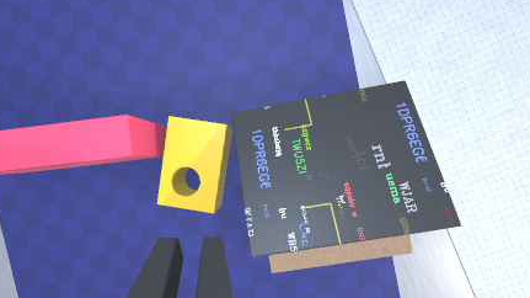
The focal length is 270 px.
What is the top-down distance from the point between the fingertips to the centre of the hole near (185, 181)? ~3.3 cm
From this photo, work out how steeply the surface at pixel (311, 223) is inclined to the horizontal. ~21 deg
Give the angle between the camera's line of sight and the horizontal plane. ~88 deg
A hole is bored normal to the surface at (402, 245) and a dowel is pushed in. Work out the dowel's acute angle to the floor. ~90 deg
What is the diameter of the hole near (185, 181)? ~2.1 cm
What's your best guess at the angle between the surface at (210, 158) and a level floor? ~0 deg
